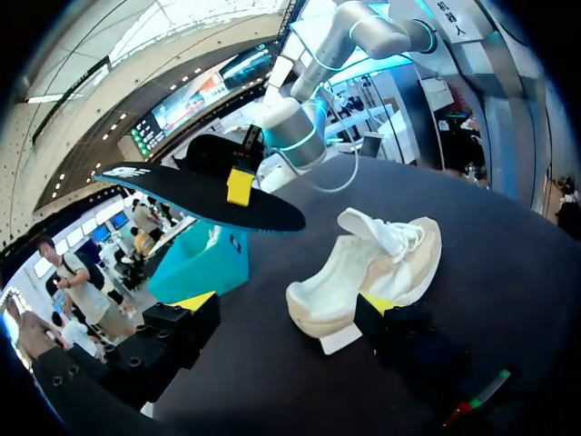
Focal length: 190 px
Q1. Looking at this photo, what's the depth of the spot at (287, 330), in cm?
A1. 31.1 centimeters or so.

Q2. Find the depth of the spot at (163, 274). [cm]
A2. The camera is 54.6 centimeters from the spot at (163, 274).

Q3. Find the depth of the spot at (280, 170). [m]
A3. It's about 1.410 meters away.

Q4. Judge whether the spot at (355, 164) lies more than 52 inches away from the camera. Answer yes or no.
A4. no

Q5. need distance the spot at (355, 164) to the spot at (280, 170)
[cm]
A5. I get 71.6 centimeters.

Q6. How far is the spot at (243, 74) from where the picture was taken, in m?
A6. About 4.909 meters.

